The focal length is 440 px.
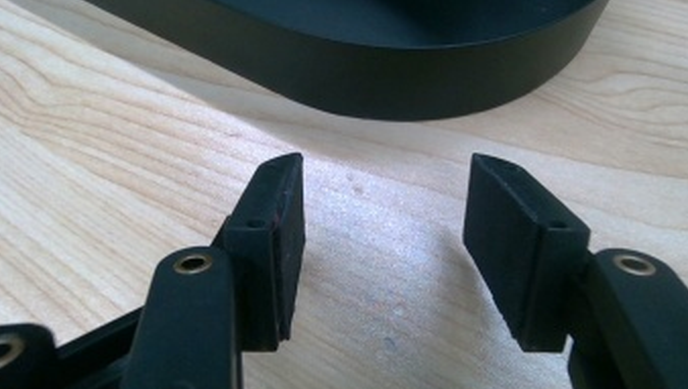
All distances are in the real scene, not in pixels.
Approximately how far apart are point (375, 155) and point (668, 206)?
0.080m

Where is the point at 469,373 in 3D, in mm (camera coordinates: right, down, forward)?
(28, 40, 100)

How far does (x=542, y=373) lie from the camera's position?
10.0 centimetres

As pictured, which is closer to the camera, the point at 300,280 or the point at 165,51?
the point at 300,280

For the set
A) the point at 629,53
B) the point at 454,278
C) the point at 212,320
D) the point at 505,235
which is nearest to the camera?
the point at 212,320

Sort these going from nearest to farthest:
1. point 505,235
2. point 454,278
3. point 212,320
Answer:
point 212,320 < point 505,235 < point 454,278

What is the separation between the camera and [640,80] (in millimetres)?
139

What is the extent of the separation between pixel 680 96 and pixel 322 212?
0.118 m

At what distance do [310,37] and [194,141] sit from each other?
0.160 feet

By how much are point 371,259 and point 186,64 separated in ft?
0.300

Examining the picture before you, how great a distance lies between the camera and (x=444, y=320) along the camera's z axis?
10.6 centimetres

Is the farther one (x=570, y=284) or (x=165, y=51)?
(x=165, y=51)

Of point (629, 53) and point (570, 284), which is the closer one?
point (570, 284)

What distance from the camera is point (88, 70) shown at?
14.7 centimetres

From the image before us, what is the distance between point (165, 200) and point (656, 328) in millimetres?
112

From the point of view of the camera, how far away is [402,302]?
0.108 meters

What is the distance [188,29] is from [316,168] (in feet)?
0.199

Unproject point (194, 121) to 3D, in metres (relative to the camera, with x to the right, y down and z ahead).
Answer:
(-0.046, -0.023, 0.136)

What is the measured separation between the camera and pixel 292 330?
10.6 centimetres

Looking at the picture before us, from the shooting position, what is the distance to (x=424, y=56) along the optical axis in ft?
0.351

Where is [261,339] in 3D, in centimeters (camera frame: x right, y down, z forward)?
(-1.4, 2.4, 7.6)

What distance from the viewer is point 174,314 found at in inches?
2.28

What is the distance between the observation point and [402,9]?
0.507 feet
